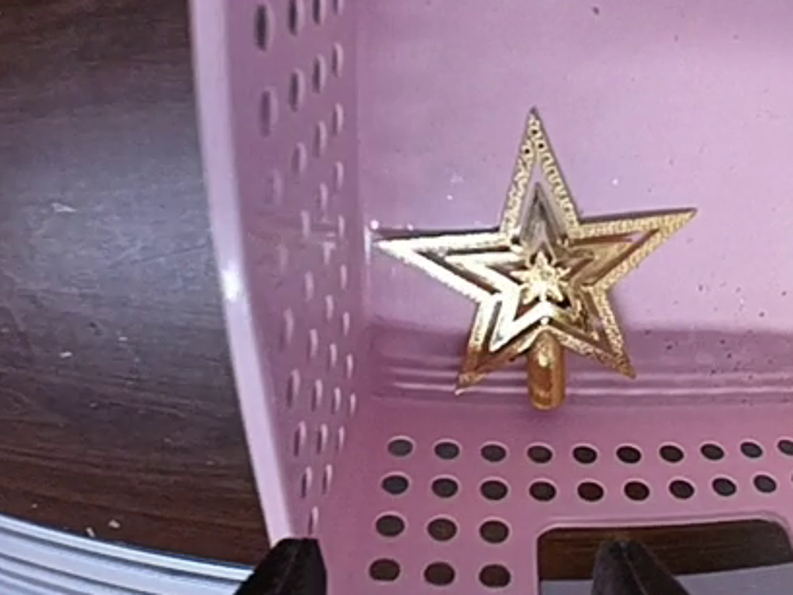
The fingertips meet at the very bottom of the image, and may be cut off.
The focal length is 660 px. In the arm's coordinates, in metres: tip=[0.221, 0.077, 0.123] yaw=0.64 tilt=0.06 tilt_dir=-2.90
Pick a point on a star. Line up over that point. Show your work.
Star: pixel (539, 276)
Going straight down, the gripper lands at: (475, 266)
Error right in the picture ≈ 0.020 m
Error up in the picture ≈ -0.002 m
Picture right, in the arm's axes = (cos(yaw), sin(yaw)) = (cos(0.64), sin(0.64)) = (0.802, 0.597)
Picture up, in the arm's axes = (-sin(yaw), cos(yaw)) = (-0.597, 0.802)
Move = error right * picture right + error up * picture up = 0.020 * (0.802, 0.597) + (-0.002) * (-0.597, 0.802) = (0.017, 0.010) m
New position = tip + move = (0.221, 0.077) + (0.017, 0.010) = (0.238, 0.087) m
Length of the move = sqrt(0.017^2 + 0.010^2) = 0.01972 m
Already lined up (within 0.02 m)? 0.01972 < 0.02, so yes
